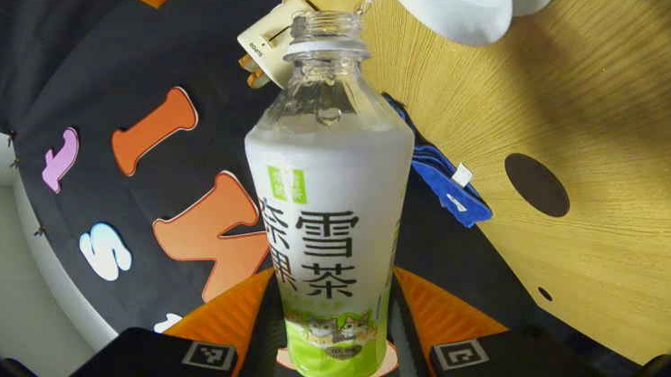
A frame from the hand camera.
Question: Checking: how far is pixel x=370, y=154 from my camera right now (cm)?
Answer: Along the camera's viewing axis, pixel x=370, y=154 is 7.8 cm out.

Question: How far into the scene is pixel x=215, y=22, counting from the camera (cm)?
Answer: Pixel x=215, y=22 has a depth from the camera of 50.5 cm.

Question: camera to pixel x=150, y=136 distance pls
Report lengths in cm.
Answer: Pixel x=150, y=136 appears at a camera distance of 62.3 cm.

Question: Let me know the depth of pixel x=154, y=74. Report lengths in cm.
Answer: Along the camera's viewing axis, pixel x=154, y=74 is 55.6 cm out.

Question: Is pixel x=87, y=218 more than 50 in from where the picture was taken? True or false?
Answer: False.

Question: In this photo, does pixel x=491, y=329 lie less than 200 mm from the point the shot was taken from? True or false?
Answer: True.

